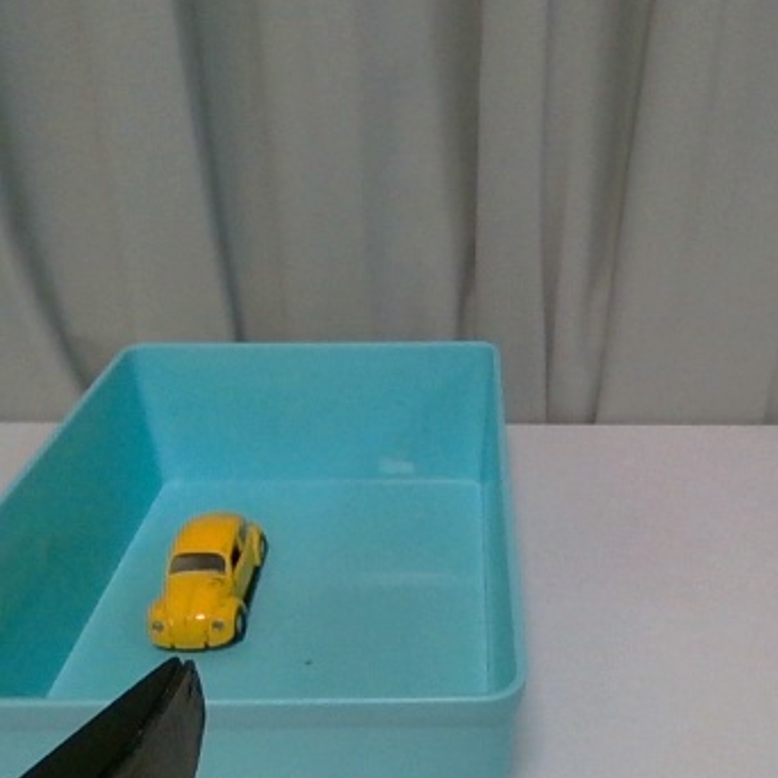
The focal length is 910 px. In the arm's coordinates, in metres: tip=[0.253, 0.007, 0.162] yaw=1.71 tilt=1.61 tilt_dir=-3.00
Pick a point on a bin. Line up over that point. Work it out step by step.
Bin: at (431, 760)
Where the gripper would land: below the picture
Offset right in the picture ≈ -0.020 m
Offset up in the picture ≈ 0.163 m
Picture right, in the arm's axes = (cos(yaw), sin(yaw)) = (cos(1.71), sin(1.71)) = (-0.139, 0.990)
Picture up, in the arm's axes = (-sin(yaw), cos(yaw)) = (-0.990, -0.139)
Move = offset right * picture right + offset up * picture up = -0.020 * (-0.139, 0.990) + 0.163 * (-0.990, -0.139) = (-0.159, -0.042) m
Goal = tip + move = (0.253, 0.007) + (-0.159, -0.042) = (0.094, -0.035) m
Length of the move = sqrt((-0.159)^2 + (-0.042)^2) = 0.164 m
Already lined up (within 0.02 m)? 0.164 >= 0.02, so no
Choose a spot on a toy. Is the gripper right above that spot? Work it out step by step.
Toy: at (212, 576)
Where the gripper would land: below the picture
Offset right in the picture ≈ -0.137 m
Offset up in the picture ≈ 0.307 m
Picture right, in the arm's axes = (cos(yaw), sin(yaw)) = (cos(1.71), sin(1.71)) = (-0.139, 0.990)
Picture up, in the arm's axes = (-sin(yaw), cos(yaw)) = (-0.990, -0.139)
Move = offset right * picture right + offset up * picture up = -0.137 * (-0.139, 0.990) + 0.307 * (-0.990, -0.139) = (-0.285, -0.178) m
Goal = tip + move = (0.253, 0.007) + (-0.285, -0.178) = (-0.032, -0.171) m
Length of the move = sqrt((-0.285)^2 + (-0.178)^2) = 0.336 m
Lined up (within 0.02 m)? 0.336 >= 0.02, so no
